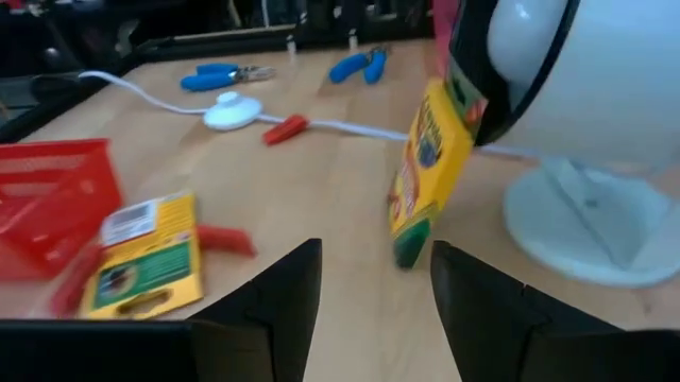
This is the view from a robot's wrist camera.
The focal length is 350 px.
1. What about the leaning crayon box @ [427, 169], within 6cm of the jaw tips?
Nope.
